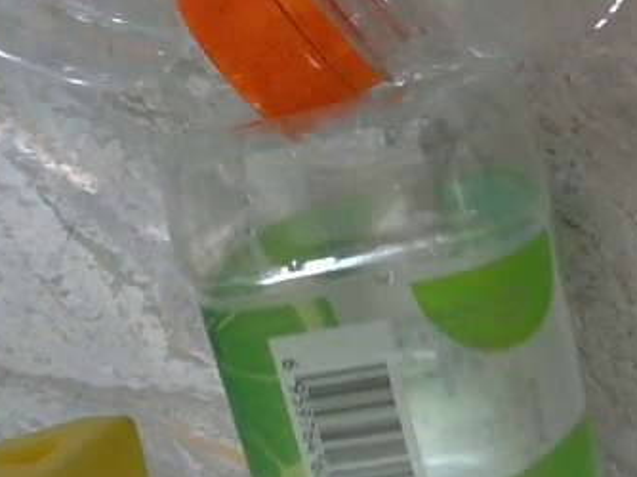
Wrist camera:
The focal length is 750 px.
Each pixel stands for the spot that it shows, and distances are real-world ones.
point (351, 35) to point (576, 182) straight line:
67 mm
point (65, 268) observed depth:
176 mm
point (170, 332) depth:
176 mm
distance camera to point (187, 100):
159 mm
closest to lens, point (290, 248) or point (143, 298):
Point (290, 248)
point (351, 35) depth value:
104 mm
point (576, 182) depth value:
147 mm
